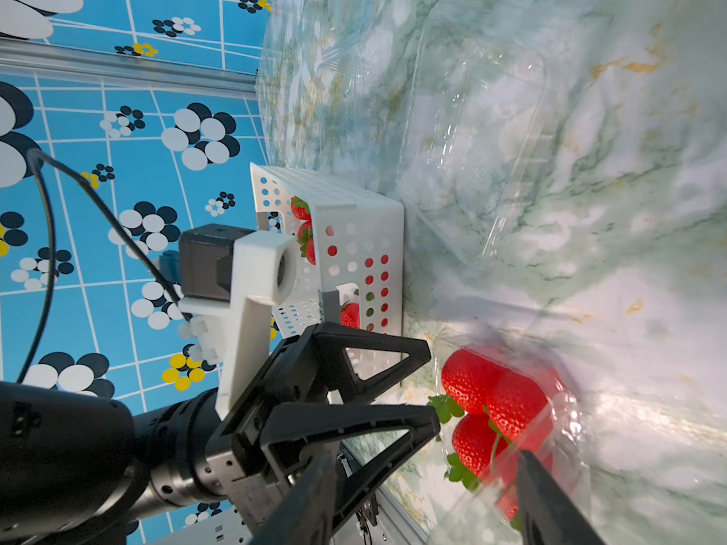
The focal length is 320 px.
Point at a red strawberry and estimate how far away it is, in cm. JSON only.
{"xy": [470, 373], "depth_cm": 21.1}
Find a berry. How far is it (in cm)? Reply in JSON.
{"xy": [515, 404], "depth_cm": 18.0}
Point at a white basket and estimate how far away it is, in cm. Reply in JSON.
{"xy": [357, 220], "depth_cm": 26.1}
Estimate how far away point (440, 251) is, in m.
0.247
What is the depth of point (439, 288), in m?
0.255
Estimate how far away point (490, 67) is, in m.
0.184
